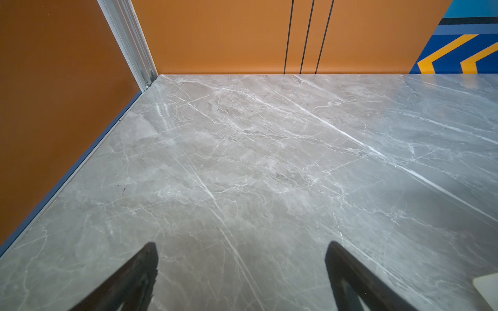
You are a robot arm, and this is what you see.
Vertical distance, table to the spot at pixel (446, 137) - 0.0 in
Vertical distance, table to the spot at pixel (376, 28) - 2.5 in
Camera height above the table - 6.8 in
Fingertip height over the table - 2.7 in
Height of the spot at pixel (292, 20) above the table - 3.2 in
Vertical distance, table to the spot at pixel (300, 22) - 3.1 in
